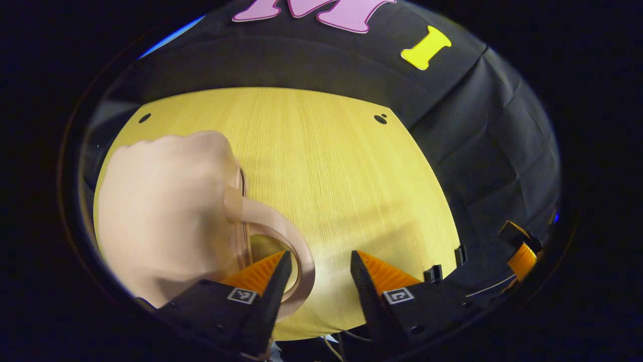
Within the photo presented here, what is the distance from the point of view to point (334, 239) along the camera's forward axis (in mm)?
275

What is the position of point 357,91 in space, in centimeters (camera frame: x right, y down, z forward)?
(12.8, -40.7, 52.5)

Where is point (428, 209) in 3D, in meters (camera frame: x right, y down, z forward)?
(0.293, 0.080, 0.390)

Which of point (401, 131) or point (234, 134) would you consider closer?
point (234, 134)

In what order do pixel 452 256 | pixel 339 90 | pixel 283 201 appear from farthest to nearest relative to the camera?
pixel 339 90 → pixel 452 256 → pixel 283 201

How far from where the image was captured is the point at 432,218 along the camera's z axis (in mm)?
378

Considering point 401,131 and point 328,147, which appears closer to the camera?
point 328,147

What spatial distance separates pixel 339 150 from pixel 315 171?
0.106 meters

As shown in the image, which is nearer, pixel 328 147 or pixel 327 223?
pixel 327 223

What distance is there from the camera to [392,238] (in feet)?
1.016

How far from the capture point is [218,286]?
6.1 centimetres

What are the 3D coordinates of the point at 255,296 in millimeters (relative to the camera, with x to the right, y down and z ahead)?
(-37, 68, 60)

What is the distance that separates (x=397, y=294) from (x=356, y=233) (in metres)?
0.235

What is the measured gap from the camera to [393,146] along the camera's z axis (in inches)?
19.33

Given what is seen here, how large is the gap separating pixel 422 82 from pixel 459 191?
64.9 cm

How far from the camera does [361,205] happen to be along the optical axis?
12.99 inches

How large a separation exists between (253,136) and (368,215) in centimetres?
32.5

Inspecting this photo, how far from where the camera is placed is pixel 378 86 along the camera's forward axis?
49.8 cm

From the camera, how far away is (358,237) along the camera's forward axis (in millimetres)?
291

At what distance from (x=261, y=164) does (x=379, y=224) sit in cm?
27.9

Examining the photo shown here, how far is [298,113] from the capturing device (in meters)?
0.423

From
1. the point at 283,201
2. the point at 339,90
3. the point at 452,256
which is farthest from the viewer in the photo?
the point at 339,90

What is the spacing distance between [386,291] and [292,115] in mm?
465
